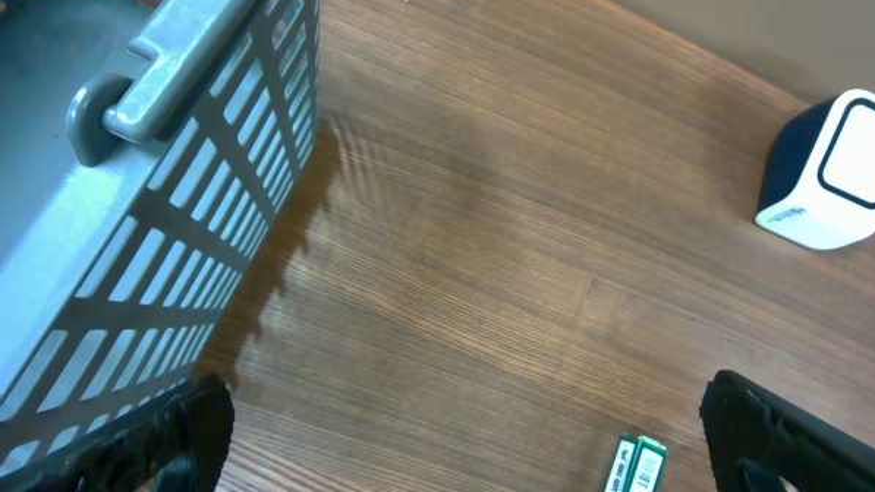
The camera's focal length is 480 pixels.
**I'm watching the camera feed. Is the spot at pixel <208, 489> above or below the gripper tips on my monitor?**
below

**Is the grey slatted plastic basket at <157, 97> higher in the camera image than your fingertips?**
yes

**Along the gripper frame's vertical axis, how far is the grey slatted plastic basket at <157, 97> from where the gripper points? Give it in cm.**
up by 5.3

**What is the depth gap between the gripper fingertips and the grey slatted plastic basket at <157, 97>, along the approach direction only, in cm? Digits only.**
3.6

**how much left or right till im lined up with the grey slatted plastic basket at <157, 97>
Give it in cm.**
left by 6.9

